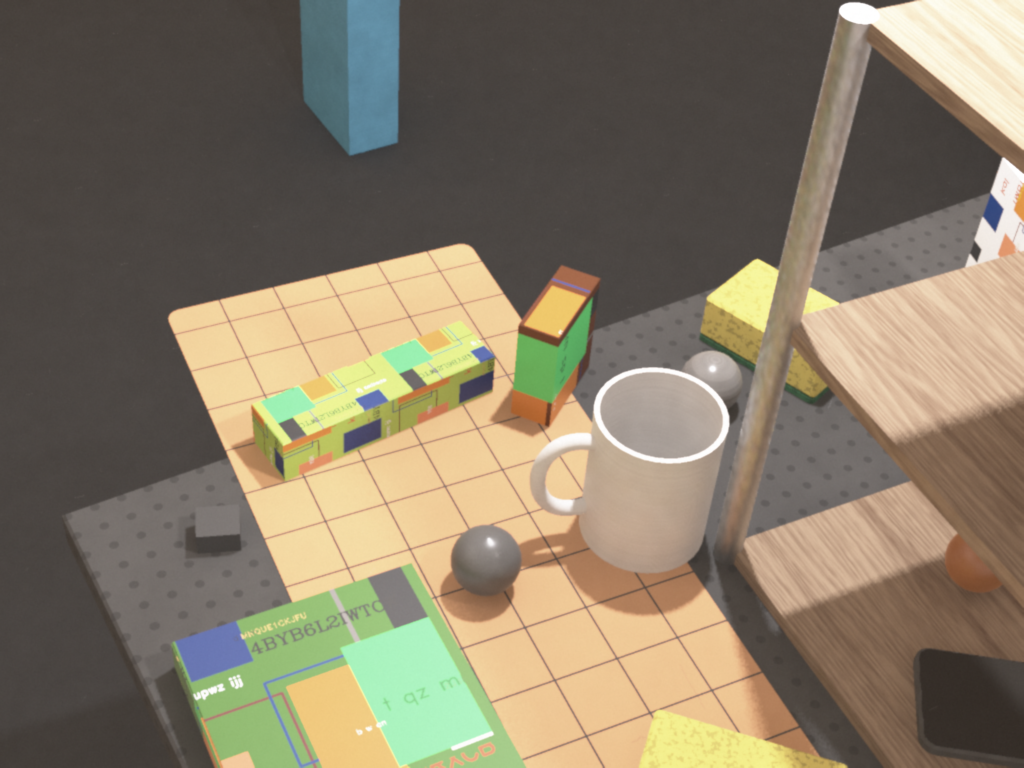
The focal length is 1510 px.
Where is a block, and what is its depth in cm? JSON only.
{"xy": [218, 529], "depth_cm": 91.7}
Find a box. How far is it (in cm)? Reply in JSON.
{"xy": [372, 399], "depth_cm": 97.9}
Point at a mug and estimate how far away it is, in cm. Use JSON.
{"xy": [636, 489], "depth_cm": 88.3}
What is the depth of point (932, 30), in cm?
68.0
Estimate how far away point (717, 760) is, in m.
0.81
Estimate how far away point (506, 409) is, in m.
1.03
